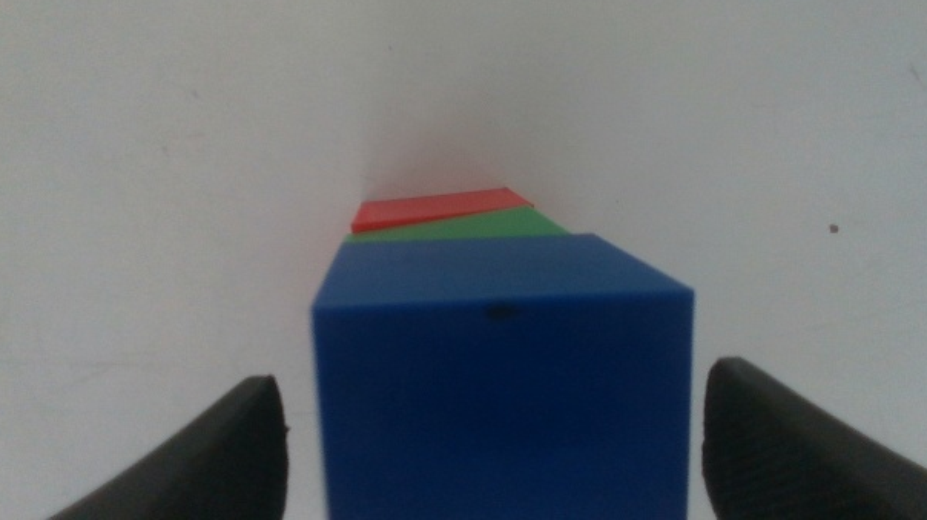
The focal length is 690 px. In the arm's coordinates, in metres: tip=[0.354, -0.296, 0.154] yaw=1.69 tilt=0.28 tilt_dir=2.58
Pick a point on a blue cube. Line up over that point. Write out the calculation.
Blue cube: pixel (502, 344)
Where the gripper would land: (500, 420)
Error right in the image ≈ 0.001 m
Error up in the image ≈ 0.014 m
Image right, in the arm's axes = (cos(yaw), sin(yaw)) = (cos(1.69), sin(1.69)) = (-0.119, 0.993)
Image up, in the arm's axes = (-sin(yaw), cos(yaw)) = (-0.993, -0.119)
Move = error right × image right + error up × image up = 0.001 × (-0.119, 0.993) + 0.014 × (-0.993, -0.119) = (-0.014, -0.001) m
New position = tip + move = (0.354, -0.296) + (-0.014, -0.001) = (0.340, -0.297) m
Distance to move = √((-0.014)² + (-0.001)²) = 0.014 m
Lined up to begin with (within 0.02 m)? 0.014 < 0.02, so yes
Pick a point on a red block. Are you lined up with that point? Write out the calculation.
Red block: pixel (382, 213)
Where the gripper would land: (500, 420)
Error right in the image ≈ -0.016 m
Error up in the image ≈ 0.026 m
Image right, in the arm's axes = (cos(yaw), sin(yaw)) = (cos(1.69), sin(1.69)) = (-0.119, 0.993)
Image up, in the arm's axes = (-sin(yaw), cos(yaw)) = (-0.993, -0.119)
Move = error right × image right + error up × image up = -0.016 × (-0.119, 0.993) + 0.026 × (-0.993, -0.119) = (-0.024, -0.019) m
New position = tip + move = (0.354, -0.296) + (-0.024, -0.019) = (0.330, -0.315) m
Distance to move = √((-0.024)² + (-0.019)²) = 0.031 m
Lined up (within 0.02 m)? 0.031 ≥ 0.02, so no
